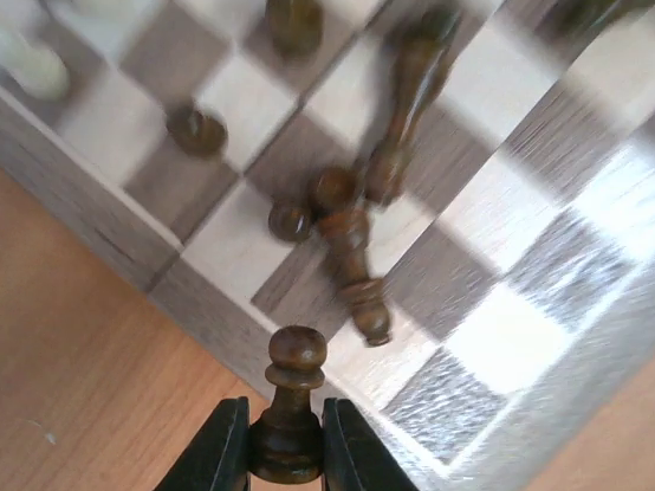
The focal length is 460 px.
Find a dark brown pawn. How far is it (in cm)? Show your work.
Pixel: (286, 434)
Endpoints: (284, 483), (290, 327)
Span in the image = sqrt((290 - 284)^2 + (483 - 327)^2) = 156 px
True span ≈ 2.8 cm
Depth = focal length * true span / span in the image = 460 * 2.8 / 156 = 8.3 cm
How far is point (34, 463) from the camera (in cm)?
19.5
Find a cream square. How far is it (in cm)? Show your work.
Pixel: (253, 103)
Endpoints: (205, 83), (271, 135)
Span in the image = sqrt((271 - 205)^2 + (135 - 83)^2) = 84 px
True span ≈ 2.8 cm
Depth = focal length * true span / span in the image = 460 * 2.8 / 84 = 15.3 cm
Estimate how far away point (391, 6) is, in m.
0.149
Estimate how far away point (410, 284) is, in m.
0.155
